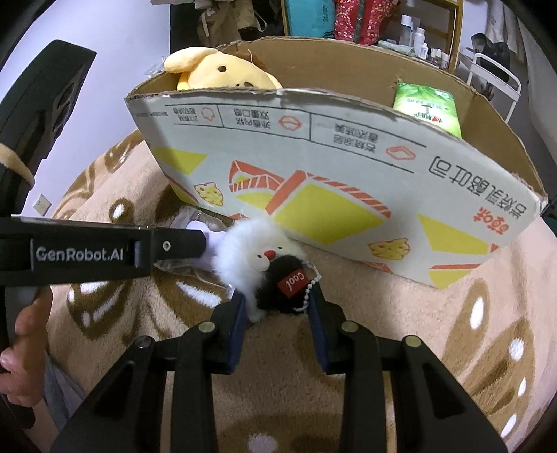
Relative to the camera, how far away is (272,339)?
5.04 inches

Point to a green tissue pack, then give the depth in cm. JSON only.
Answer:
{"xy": [427, 104], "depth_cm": 10.5}

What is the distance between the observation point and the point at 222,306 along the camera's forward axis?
0.304 feet

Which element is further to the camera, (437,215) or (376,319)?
(376,319)

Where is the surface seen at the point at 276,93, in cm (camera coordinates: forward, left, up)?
(6.4, 0.0, 4.8)

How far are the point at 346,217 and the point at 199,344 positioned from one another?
0.090 metres

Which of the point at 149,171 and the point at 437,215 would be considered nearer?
the point at 437,215

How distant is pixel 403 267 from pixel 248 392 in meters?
0.131

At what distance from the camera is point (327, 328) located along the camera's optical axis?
79 mm

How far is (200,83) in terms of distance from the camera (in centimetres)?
11.6

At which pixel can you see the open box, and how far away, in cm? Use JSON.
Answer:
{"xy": [312, 146], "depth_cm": 7.9}

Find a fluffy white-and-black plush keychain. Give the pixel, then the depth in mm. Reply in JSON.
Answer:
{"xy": [250, 250], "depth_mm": 116}

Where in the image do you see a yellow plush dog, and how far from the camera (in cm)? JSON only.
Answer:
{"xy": [223, 69], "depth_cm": 11.8}

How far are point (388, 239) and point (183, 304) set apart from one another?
147 mm

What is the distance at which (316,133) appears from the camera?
0.073 meters

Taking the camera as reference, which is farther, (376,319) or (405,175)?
(376,319)

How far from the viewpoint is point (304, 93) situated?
60 mm

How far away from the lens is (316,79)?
16.8 cm

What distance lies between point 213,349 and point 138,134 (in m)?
0.384

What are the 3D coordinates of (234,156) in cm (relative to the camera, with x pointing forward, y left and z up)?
(10.3, 2.2, 3.8)

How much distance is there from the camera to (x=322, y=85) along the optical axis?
171 millimetres
